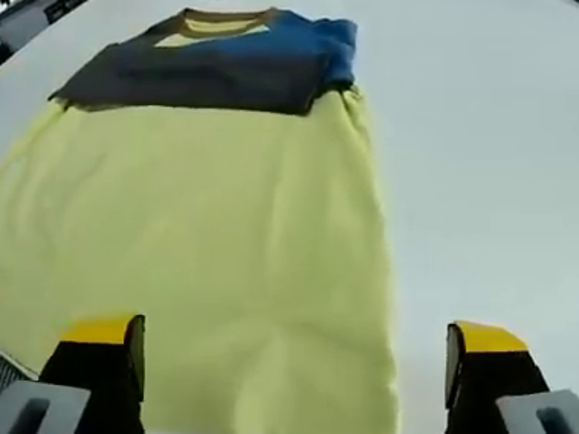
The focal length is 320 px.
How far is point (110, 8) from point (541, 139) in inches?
31.93

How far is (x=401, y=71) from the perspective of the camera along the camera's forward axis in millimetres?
276

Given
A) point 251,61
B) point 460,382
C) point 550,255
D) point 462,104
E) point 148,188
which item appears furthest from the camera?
point 251,61

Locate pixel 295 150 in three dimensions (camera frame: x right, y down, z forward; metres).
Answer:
(0.004, -0.045, 0.217)

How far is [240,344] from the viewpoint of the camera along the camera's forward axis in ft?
0.478

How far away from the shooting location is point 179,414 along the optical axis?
0.125 m

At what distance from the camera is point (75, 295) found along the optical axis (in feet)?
0.527

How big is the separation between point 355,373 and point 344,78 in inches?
8.25

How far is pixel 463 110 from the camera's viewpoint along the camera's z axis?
0.779ft

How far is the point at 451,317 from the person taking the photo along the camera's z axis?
0.145m

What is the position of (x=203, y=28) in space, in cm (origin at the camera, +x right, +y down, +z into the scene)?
(-11.2, -24.1, 35.5)

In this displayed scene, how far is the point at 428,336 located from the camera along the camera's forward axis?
0.140 meters

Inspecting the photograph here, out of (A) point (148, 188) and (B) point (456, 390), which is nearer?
(B) point (456, 390)

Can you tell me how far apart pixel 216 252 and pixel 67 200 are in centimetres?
13.3

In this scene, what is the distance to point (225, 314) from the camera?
15.5cm

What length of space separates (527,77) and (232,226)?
359 millimetres

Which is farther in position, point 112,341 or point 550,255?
point 550,255
